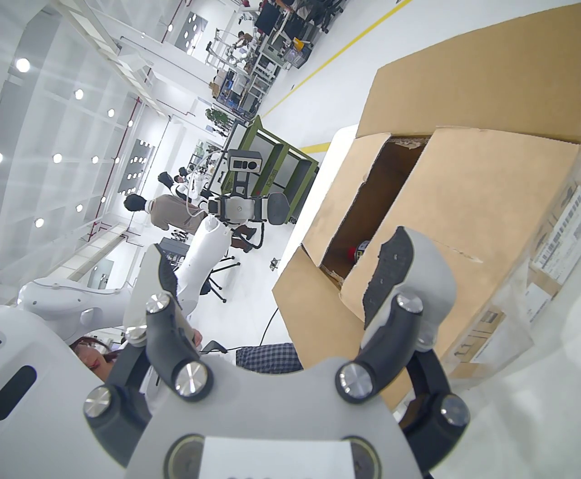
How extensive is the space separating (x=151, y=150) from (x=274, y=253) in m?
5.442

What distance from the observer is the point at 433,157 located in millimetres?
239

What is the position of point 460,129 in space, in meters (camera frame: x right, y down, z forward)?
(0.195, -0.109, 0.215)

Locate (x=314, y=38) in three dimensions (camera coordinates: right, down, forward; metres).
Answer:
(0.648, -3.466, 3.698)

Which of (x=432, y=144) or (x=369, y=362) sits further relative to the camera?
(x=432, y=144)

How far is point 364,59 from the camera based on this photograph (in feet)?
6.980

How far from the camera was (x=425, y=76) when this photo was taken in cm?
26.3

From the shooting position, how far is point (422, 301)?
0.075 metres

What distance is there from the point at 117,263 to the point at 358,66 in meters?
6.741

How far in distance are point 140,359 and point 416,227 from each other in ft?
0.836

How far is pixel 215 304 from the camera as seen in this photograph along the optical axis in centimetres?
344.9

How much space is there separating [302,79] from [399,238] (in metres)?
4.477

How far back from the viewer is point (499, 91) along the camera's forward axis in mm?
181

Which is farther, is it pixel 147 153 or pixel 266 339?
pixel 147 153

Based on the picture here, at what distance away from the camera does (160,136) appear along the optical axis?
586.4 cm

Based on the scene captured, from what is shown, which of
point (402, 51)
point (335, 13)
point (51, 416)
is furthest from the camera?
point (335, 13)

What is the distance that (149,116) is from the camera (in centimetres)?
569.6

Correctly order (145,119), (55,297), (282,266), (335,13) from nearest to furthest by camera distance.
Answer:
(55,297), (282,266), (335,13), (145,119)

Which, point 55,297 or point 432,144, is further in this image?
point 55,297

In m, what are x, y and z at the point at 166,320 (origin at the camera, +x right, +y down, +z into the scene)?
(-0.039, 0.031, 0.075)

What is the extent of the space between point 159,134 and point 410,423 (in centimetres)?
719.2

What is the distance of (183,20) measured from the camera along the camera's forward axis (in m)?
5.015

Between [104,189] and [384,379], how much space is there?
7.569m
